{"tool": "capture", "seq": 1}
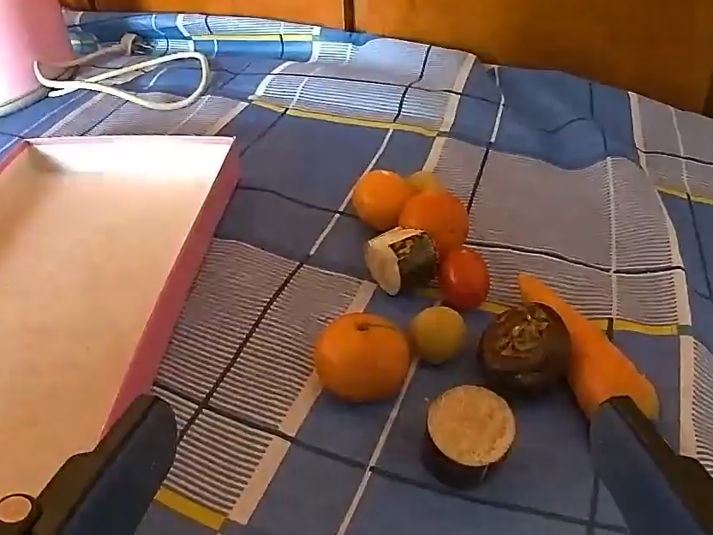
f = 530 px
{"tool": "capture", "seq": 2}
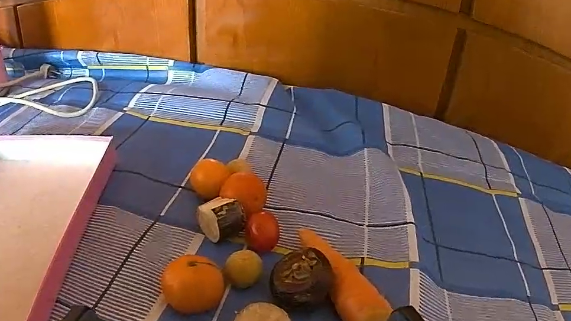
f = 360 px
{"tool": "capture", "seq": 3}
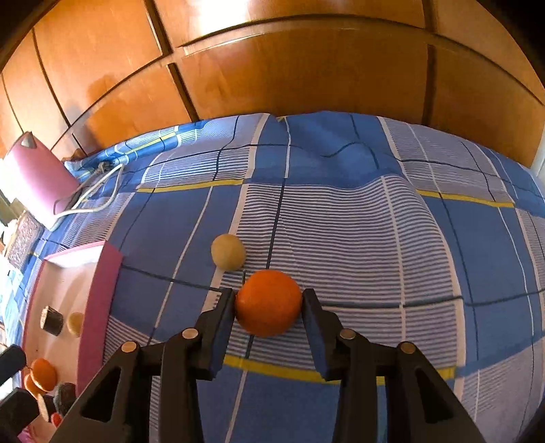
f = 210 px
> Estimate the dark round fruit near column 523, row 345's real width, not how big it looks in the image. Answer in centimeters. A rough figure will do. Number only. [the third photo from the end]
4
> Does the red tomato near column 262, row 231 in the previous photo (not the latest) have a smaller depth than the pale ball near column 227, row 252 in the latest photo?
nope
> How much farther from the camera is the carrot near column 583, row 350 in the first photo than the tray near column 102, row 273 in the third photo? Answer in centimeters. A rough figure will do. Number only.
8
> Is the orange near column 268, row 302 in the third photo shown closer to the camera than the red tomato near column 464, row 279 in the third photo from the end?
yep
